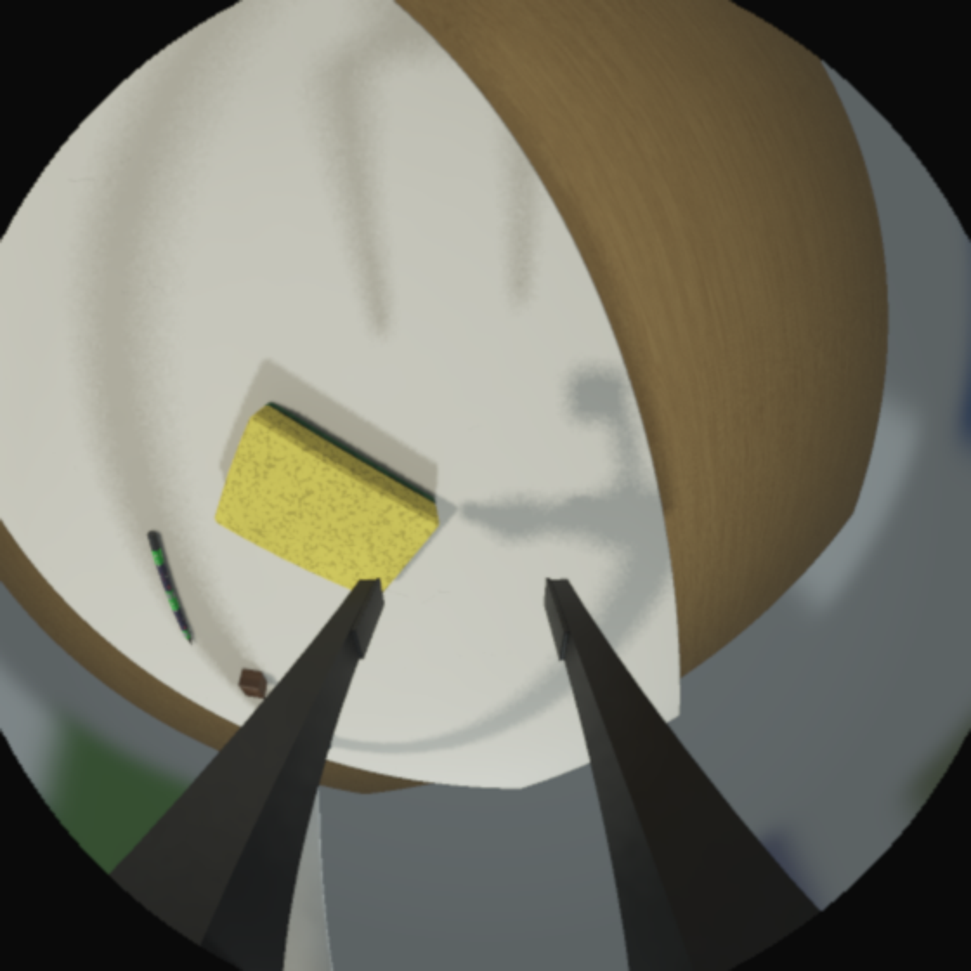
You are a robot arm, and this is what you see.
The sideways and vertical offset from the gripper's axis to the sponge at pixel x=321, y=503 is 7.3 cm left and 1.4 cm up.
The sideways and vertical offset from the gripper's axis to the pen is 24.1 cm left and 5.6 cm down.
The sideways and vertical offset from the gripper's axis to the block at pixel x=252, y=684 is 21.8 cm left and 18.4 cm down.
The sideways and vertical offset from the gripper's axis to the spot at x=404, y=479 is 3.6 cm left and 1.7 cm up.
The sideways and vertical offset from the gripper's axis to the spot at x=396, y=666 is 7.4 cm left and 17.5 cm down.
